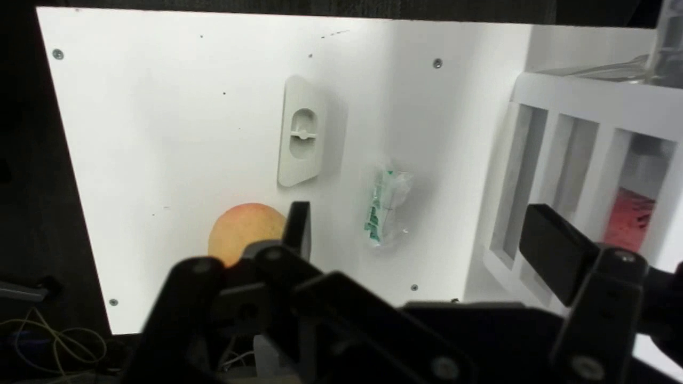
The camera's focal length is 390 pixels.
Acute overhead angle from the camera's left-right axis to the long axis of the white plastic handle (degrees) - 83°
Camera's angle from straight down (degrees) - 22°
